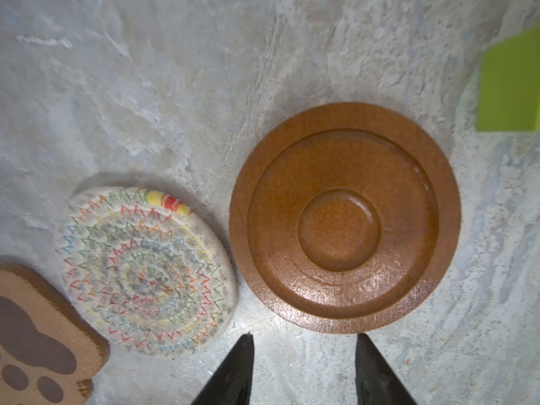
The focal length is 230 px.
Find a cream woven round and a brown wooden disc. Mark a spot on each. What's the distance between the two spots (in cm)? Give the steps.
Cream woven round: at (147, 272), depth ≈ 13.5 cm
Brown wooden disc: at (345, 204), depth ≈ 11.4 cm
Gap across the image ≈ 11.9 cm
Depth gap = 13.5 − 11.4 = 2.1 cm
Straight-line distance = √(gap across the image² + depth gap²) = √(11.9² + 2.1²) = 12.1 cm
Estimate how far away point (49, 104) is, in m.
0.116
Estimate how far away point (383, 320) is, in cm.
12.5
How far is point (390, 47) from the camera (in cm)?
9.7
